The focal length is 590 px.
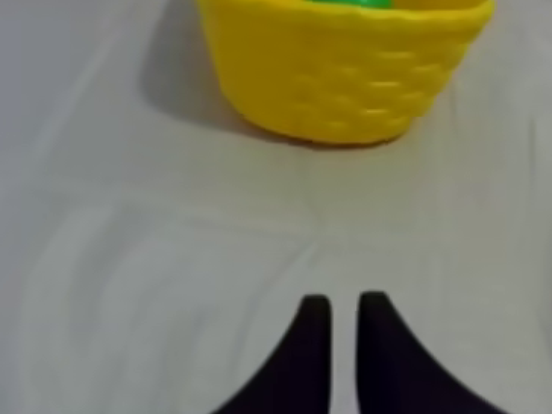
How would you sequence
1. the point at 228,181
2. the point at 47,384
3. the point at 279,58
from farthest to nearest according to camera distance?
the point at 228,181 > the point at 279,58 > the point at 47,384

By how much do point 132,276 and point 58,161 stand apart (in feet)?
0.39

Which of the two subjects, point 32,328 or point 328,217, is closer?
point 32,328

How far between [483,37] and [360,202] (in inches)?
11.54

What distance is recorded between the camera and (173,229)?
36.6 centimetres

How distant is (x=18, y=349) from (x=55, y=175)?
0.449ft

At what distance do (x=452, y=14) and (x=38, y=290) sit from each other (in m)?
0.29

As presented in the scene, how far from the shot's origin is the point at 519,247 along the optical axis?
1.196 ft

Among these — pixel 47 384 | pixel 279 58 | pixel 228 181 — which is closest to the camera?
pixel 47 384

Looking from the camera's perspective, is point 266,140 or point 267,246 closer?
point 267,246

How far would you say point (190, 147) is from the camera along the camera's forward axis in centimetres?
41.9

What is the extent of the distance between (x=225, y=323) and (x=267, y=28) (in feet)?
0.55

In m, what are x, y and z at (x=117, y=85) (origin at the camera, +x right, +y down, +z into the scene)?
(-0.131, -0.098, 0.462)

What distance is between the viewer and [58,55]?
484 mm

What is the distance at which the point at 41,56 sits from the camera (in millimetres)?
484

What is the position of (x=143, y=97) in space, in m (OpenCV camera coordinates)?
(-0.106, -0.086, 0.453)

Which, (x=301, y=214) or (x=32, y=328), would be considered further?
(x=301, y=214)

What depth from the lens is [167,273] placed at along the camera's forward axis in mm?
343

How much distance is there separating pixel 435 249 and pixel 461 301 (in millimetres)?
41

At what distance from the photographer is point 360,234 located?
0.37 m

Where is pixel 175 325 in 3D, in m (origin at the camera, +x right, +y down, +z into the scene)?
(-0.056, 0.065, 0.318)

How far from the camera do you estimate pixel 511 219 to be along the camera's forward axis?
0.38 metres

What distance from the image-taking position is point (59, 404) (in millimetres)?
280
